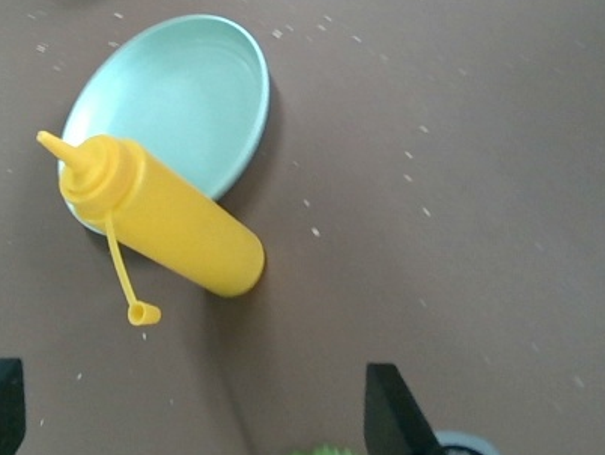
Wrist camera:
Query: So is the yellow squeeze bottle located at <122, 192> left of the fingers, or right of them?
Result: left
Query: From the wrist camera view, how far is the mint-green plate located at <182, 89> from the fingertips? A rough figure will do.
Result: 35 cm
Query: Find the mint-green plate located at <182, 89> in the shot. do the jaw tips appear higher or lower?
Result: lower
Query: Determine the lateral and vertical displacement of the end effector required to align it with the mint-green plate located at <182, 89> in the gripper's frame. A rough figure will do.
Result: left 3 cm / up 8 cm
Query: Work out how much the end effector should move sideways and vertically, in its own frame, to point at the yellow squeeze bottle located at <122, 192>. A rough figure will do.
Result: left 4 cm / up 3 cm
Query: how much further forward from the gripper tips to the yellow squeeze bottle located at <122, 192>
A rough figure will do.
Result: 12 cm
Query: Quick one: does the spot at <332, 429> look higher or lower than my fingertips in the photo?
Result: lower
